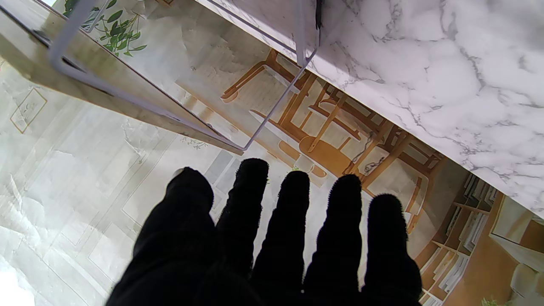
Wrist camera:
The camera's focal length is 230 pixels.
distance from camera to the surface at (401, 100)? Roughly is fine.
In camera coordinates, the surface at (401, 100) has a depth of 12 inches.
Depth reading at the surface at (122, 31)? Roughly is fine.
The camera is separated from the surface at (122, 31) by 28 inches.
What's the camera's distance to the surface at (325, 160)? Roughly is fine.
Relative to the camera, the surface at (325, 160) sits at a depth of 24 inches.
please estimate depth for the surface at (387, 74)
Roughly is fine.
The surface at (387, 74) lies at roughly 11 inches from the camera.
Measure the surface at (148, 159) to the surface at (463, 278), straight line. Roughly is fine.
Straight-line distance, the surface at (148, 159) to the surface at (463, 278): 33 inches.
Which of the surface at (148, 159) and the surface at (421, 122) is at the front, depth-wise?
Comparing the surface at (148, 159) with the surface at (421, 122), the nearer to the camera is the surface at (421, 122).
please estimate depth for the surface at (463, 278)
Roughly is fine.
The camera sees the surface at (463, 278) at a depth of 22 inches.
